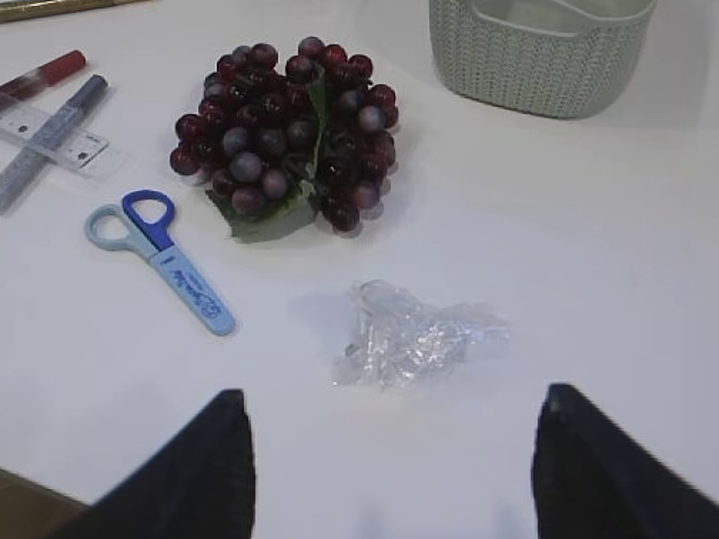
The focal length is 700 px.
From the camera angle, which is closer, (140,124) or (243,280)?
(243,280)

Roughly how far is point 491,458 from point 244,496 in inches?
10.09

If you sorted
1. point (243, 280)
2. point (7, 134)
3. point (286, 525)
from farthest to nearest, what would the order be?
point (7, 134), point (243, 280), point (286, 525)

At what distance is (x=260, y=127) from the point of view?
0.427 metres

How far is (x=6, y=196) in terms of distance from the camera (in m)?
0.448

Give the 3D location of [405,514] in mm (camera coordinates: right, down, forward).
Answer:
(22, 115, 332)

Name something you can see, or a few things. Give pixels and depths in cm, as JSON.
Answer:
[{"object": "crumpled plastic sheet", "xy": [410, 332], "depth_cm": 38.7}]

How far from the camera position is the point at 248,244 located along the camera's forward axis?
43.2cm

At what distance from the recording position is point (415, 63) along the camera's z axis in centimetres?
54.2

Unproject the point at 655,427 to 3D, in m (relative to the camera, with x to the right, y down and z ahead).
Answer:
(0.153, 0.081, 0.357)

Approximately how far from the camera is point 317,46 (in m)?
0.474

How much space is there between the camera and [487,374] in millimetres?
376

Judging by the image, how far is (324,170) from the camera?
43.4 centimetres

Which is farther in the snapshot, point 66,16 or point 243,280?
point 66,16

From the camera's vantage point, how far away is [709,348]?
0.384 metres

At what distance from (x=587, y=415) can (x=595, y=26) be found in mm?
386

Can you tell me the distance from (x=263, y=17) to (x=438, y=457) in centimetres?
39.4

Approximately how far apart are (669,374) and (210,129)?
0.992ft
